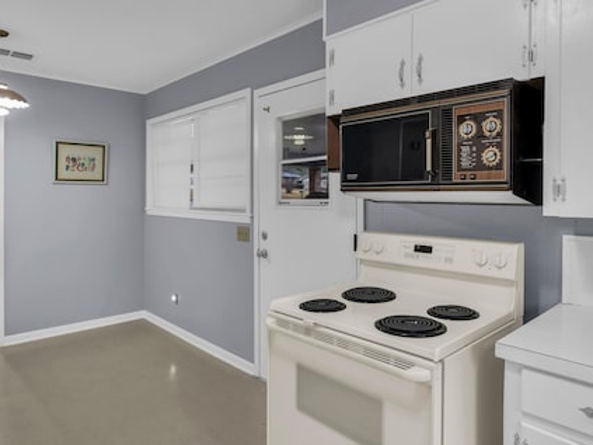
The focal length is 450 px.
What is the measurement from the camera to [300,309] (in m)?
1.78

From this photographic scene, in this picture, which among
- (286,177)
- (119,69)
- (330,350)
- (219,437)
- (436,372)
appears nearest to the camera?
(436,372)

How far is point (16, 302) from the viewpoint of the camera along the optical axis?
13.8ft

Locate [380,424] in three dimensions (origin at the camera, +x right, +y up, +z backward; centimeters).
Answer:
(28, -66, -148)

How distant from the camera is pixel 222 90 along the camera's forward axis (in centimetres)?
366

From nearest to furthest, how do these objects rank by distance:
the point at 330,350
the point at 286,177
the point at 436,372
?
the point at 436,372, the point at 330,350, the point at 286,177

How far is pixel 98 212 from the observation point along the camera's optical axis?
460 cm

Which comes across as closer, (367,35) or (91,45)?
(367,35)

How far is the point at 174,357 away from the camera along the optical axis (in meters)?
3.79

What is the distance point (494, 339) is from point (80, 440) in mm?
2289

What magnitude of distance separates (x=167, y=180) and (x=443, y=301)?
132 inches

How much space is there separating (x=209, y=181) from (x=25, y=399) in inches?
78.1

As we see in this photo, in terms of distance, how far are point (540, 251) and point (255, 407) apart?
2018mm

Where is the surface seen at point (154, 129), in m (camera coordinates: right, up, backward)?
(-1.46, 0.97, -4.68)

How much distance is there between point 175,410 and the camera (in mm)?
2892

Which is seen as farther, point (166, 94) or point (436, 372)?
point (166, 94)

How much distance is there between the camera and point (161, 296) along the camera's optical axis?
4586 mm

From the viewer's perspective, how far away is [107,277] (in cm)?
467

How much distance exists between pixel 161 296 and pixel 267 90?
97.6 inches

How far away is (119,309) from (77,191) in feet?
4.17

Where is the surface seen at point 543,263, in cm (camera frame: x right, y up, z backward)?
(94, -15, -165)

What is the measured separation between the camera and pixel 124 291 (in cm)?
478

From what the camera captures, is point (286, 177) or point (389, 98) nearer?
point (389, 98)
